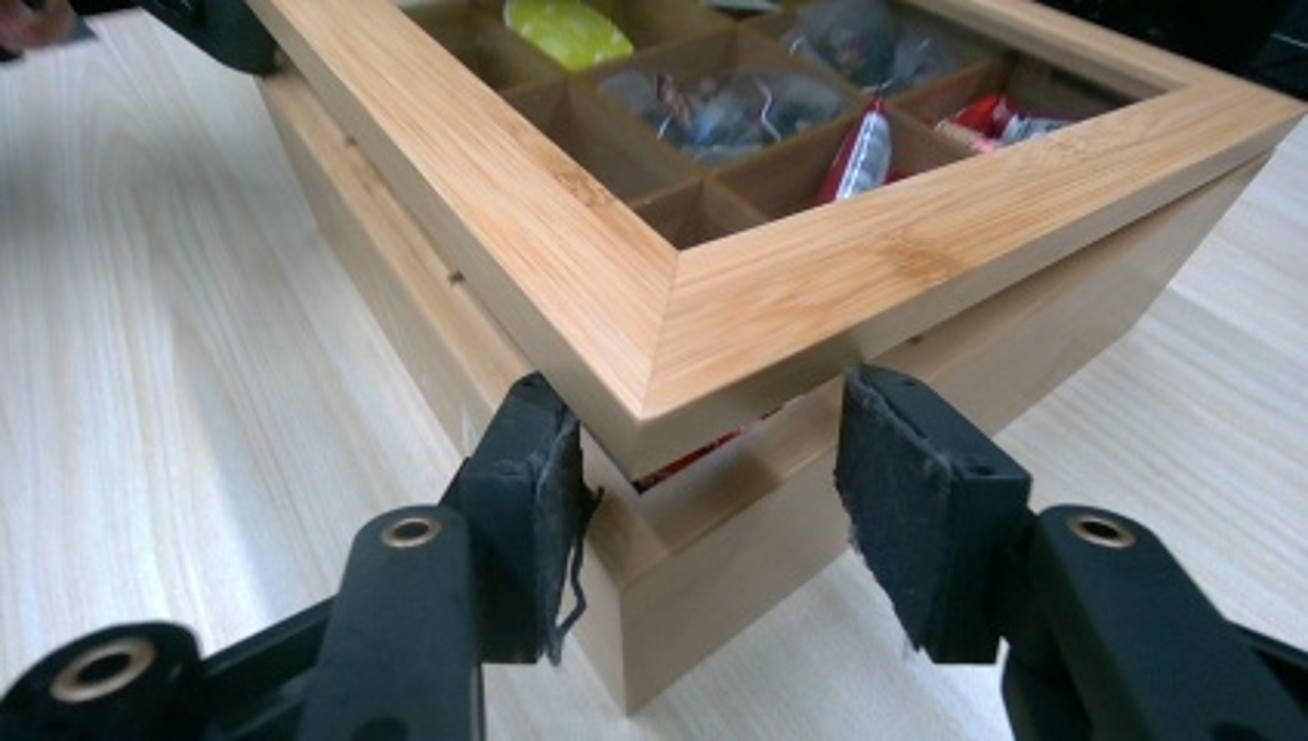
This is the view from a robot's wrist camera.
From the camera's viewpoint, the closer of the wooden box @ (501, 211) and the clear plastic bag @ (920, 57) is the wooden box.
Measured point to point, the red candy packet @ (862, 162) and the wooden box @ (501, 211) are 11.2 cm apart.
